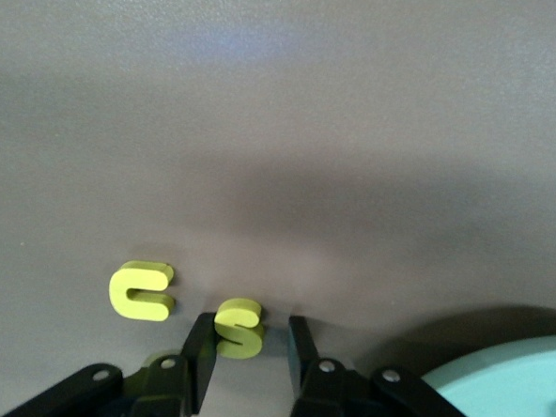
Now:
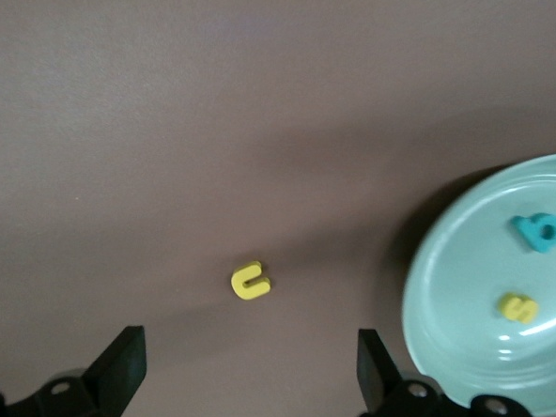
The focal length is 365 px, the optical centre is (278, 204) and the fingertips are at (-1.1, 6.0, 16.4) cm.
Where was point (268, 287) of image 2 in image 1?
[164, 313]
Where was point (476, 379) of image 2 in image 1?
out of view
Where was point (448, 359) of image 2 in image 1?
out of view
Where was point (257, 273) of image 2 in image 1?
[158, 287]
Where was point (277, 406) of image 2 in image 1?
out of view
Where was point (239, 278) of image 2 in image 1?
[126, 279]
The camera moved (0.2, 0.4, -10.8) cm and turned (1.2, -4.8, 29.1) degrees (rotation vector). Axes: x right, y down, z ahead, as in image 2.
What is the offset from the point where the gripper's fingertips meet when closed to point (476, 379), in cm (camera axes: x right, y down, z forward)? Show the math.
Match in image 1: out of view, so can't triangulate
Depth by eye ≈ 27.7 cm
Right of the camera ≈ 15.3 cm
Down from the camera ≈ 13.5 cm
From the fingertips = (right, down, depth) − fingertips = (15.3, 13.5, 27.7) − (-1.1, 6.0, 16.4) = (16.4, 7.5, 11.3) cm
If I closed now, would that point be between the fingertips? no
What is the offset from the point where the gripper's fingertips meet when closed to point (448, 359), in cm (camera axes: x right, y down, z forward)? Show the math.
Match in image 1: out of view, so can't triangulate
Depth by eye ≈ 27.2 cm
Right of the camera ≈ 12.8 cm
Down from the camera ≈ 11.7 cm
From the fingertips = (right, down, depth) − fingertips = (12.8, 11.7, 27.2) − (-1.1, 6.0, 16.4) = (13.9, 5.7, 10.8) cm
If I closed now, would that point be between the fingertips? no
